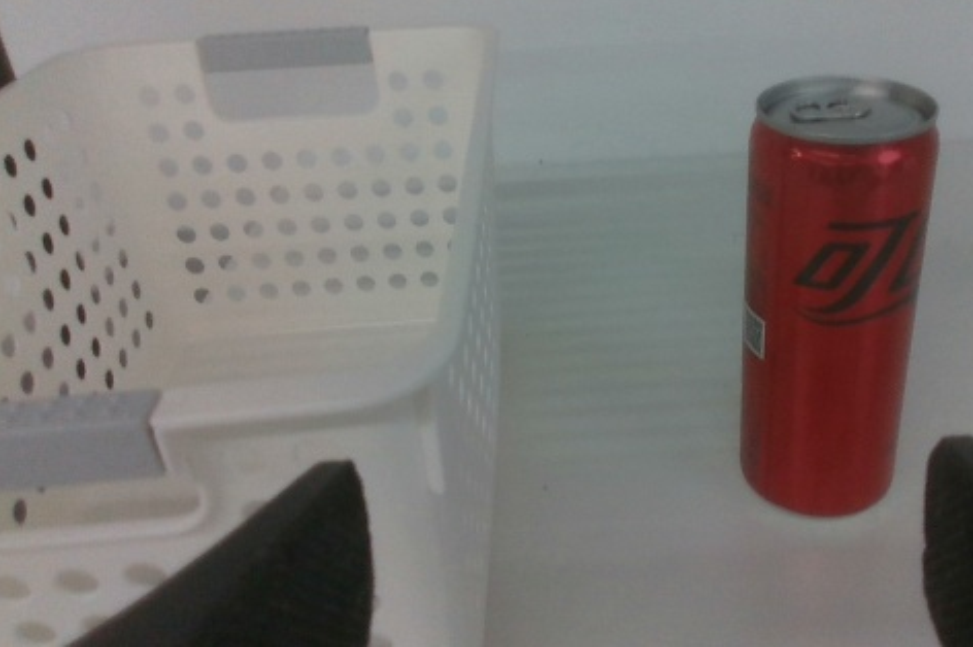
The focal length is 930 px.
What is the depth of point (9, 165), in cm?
33.8
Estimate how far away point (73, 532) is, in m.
0.205
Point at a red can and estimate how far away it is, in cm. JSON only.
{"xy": [842, 145], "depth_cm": 25.6}
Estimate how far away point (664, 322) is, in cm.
47.0
